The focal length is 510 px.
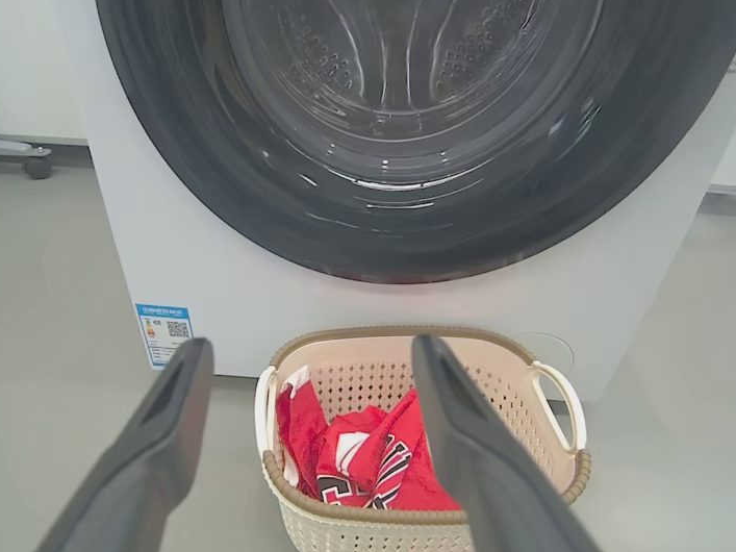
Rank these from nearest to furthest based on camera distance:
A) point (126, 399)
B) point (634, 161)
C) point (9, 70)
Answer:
point (634, 161), point (126, 399), point (9, 70)

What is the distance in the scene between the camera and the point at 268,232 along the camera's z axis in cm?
53.7

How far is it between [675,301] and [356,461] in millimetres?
662

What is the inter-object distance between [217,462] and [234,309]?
0.182 metres

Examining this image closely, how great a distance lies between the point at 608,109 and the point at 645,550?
426 millimetres

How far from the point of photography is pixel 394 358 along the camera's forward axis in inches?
23.33

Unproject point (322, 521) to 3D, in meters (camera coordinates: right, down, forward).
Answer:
(-0.037, 0.204, 0.416)

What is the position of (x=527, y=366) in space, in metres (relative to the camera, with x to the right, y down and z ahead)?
(0.164, 0.094, 0.549)

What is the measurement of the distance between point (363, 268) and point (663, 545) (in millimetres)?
411

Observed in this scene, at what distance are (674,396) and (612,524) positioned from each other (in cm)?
24.0

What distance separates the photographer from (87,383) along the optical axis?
602 millimetres

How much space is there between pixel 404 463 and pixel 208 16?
0.440 metres

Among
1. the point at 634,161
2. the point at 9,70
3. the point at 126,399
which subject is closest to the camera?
the point at 634,161

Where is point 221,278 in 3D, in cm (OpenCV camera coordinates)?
(-17.2, 0.3, 59.3)

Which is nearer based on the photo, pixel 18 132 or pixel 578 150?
pixel 578 150

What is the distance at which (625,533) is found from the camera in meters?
0.538

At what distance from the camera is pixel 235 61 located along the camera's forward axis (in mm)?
468

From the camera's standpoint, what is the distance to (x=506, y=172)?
0.479 metres

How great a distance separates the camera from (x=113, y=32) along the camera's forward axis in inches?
17.02

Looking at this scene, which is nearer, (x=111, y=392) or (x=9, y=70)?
(x=111, y=392)

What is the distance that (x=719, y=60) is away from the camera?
404mm

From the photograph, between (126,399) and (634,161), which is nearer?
(634,161)

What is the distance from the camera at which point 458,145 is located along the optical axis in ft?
1.672
